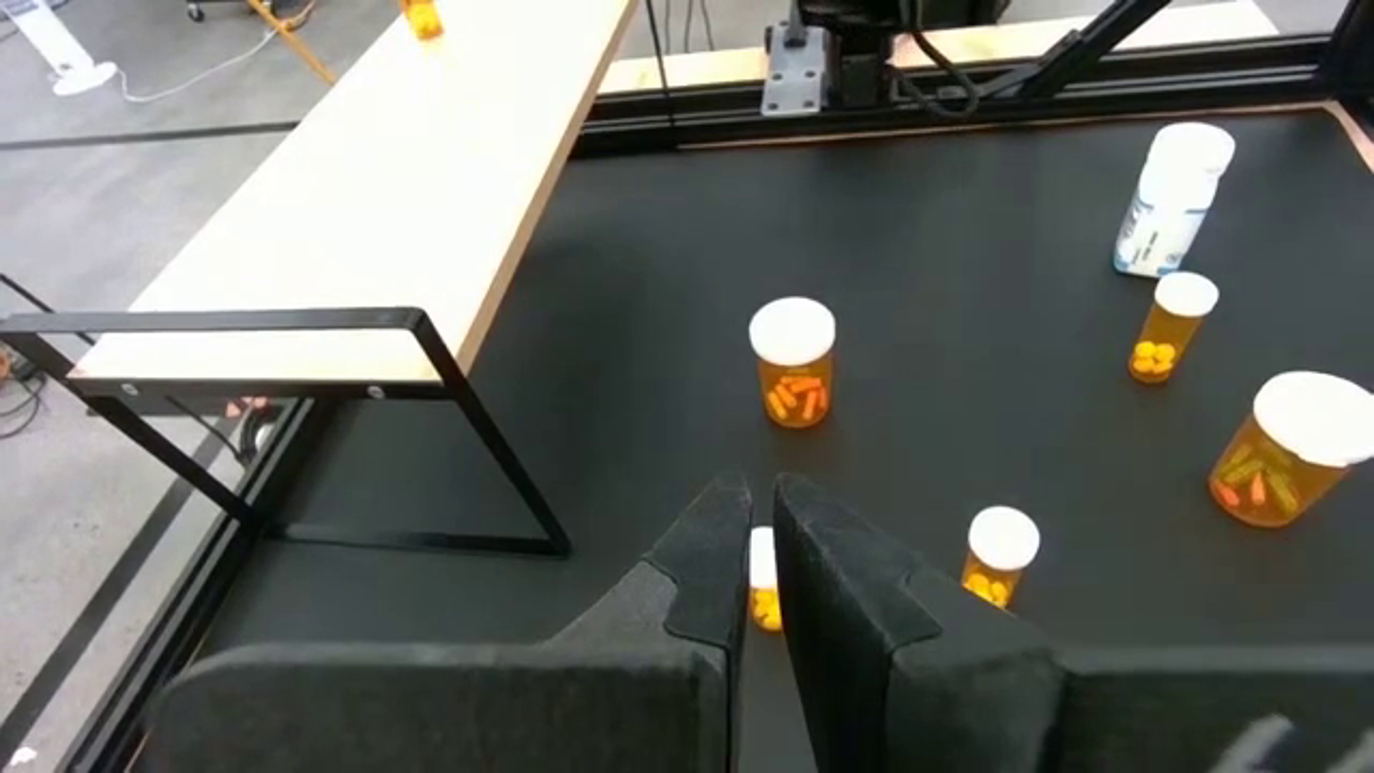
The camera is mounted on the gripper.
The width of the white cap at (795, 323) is 44 mm.
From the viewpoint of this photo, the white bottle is 391 mm away.
